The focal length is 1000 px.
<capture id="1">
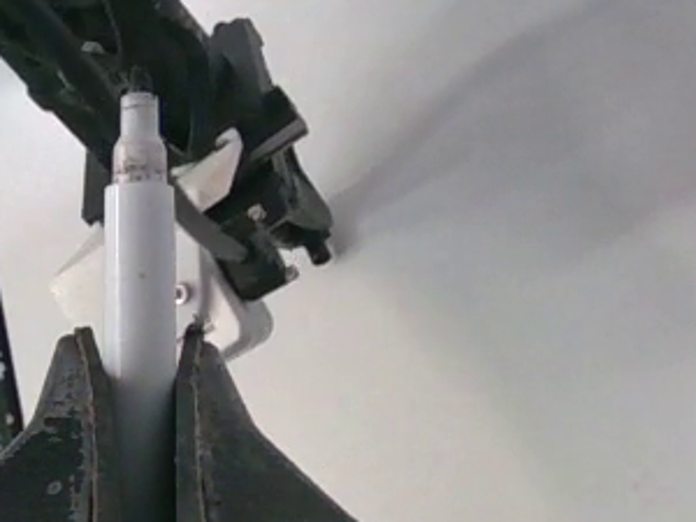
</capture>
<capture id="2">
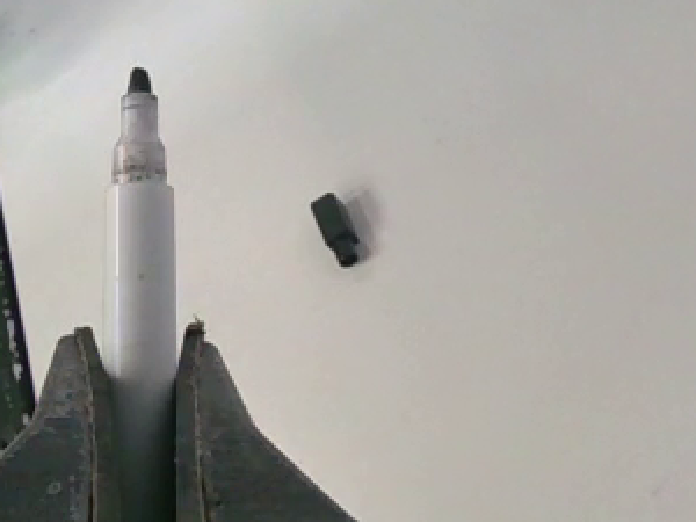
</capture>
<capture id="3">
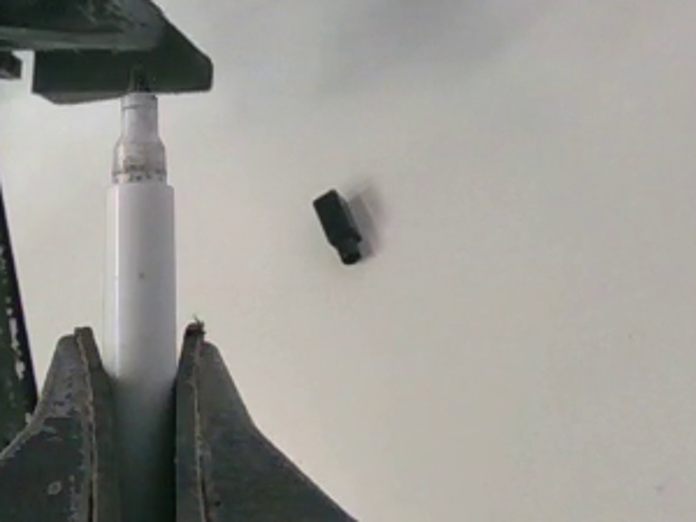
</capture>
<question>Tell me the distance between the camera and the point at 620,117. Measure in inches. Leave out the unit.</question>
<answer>16.1</answer>
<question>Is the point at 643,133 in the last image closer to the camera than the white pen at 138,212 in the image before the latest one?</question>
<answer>no</answer>
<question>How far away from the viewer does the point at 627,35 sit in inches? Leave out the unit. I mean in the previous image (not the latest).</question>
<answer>16.7</answer>
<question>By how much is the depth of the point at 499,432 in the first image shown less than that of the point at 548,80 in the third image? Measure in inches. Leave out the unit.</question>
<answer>2.3</answer>
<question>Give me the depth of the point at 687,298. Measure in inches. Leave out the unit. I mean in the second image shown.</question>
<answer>14.5</answer>
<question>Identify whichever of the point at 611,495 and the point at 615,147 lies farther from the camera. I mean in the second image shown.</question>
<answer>point at 615,147</answer>
